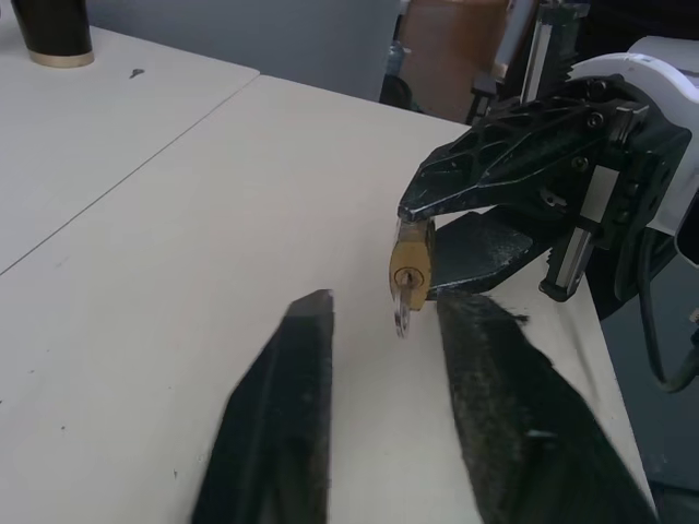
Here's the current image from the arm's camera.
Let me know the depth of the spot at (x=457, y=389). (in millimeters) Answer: 80 millimeters
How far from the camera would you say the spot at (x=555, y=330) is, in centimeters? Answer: 30.0 centimeters
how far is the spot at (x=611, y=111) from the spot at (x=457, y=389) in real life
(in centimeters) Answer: 10.2 centimeters
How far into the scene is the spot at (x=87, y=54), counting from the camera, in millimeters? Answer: 496 millimeters
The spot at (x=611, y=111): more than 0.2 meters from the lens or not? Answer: no
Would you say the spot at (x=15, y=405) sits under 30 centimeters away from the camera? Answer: yes
